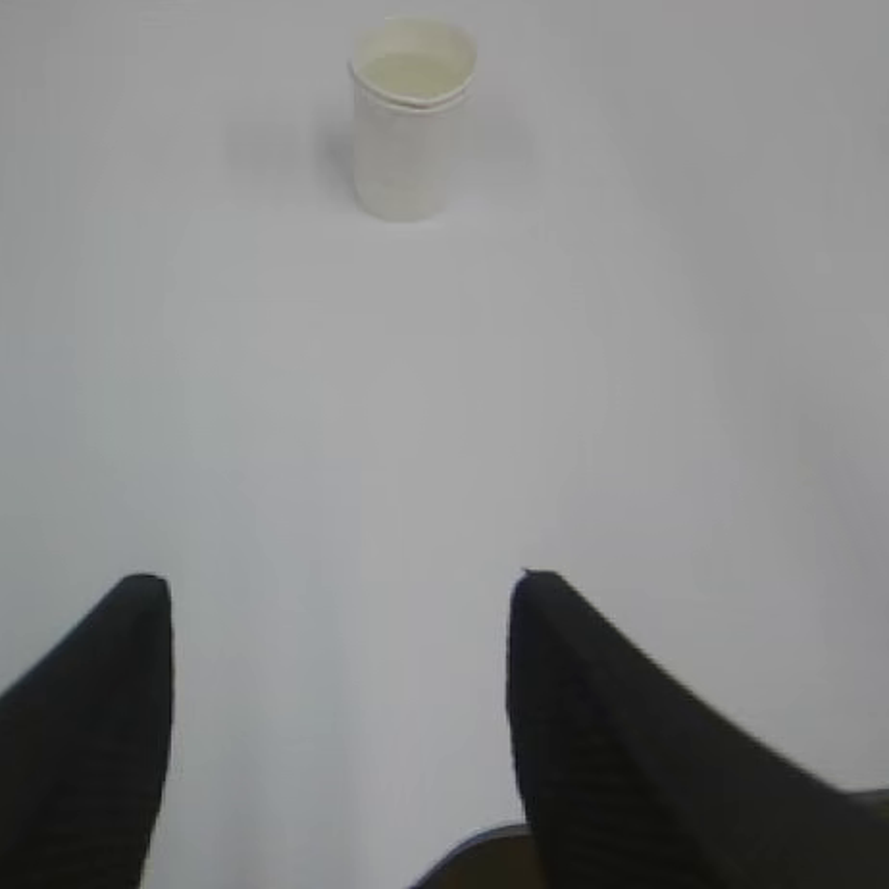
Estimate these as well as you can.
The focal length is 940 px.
Q1. What's the distance from my viewpoint to the cup?
A) 513 millimeters
B) 1442 millimeters
C) 860 millimeters
D) 306 millimeters
A1. A) 513 millimeters

Q2. open gripper how much for the cup?
A) 26 millimeters
B) 108 millimeters
C) 53 millimeters
A2. C) 53 millimeters

Q3. How long is the cup please?
A) 161 millimeters
B) 105 millimeters
A3. B) 105 millimeters

